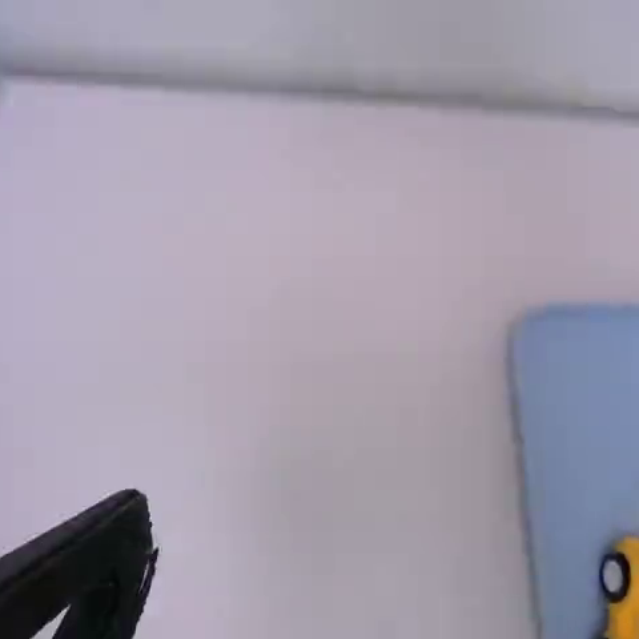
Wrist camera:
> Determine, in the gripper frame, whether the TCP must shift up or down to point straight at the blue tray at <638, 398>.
In the gripper frame, pointing straight at the blue tray at <638, 398> requires the gripper to move down.
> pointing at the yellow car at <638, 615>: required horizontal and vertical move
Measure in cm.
Jog 13.5 cm to the right and 20.5 cm down.
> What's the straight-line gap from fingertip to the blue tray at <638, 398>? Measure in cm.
Looks like 31.8 cm.
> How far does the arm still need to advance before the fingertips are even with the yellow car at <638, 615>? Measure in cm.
12.3 cm.
